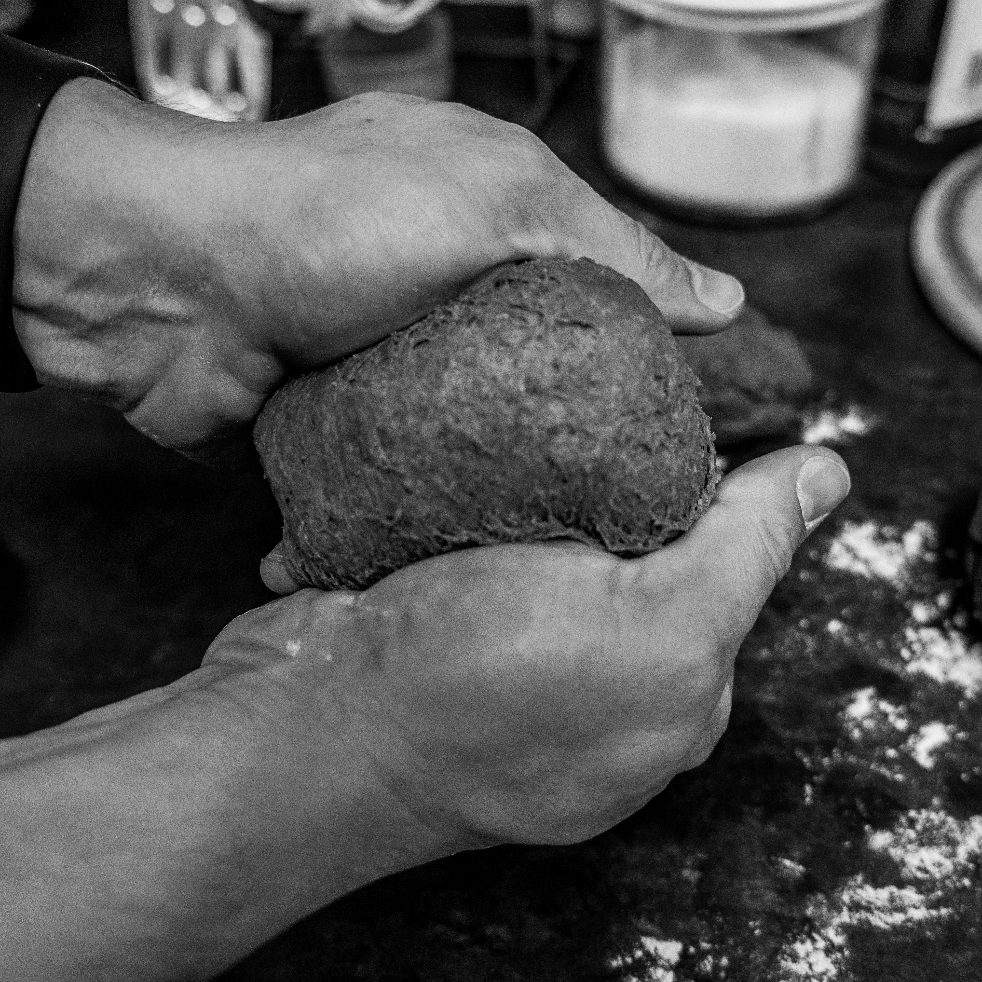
> Guess how far the clear plastic container near (391, 60) is from the lens.
A: 156 centimetres
B: 268 centimetres
C: 52 centimetres
D: 90 centimetres
D
